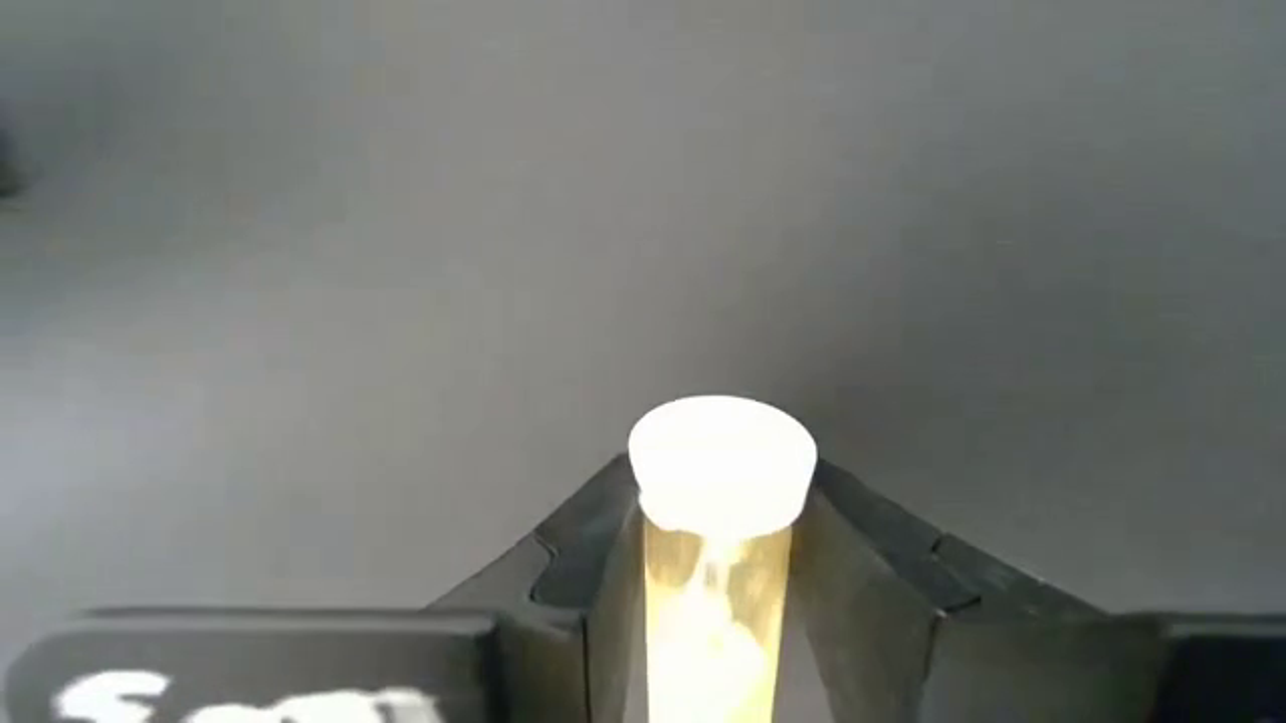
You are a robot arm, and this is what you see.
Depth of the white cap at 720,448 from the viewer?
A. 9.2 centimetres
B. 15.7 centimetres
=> A.
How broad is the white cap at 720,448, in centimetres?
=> 2.6 centimetres.
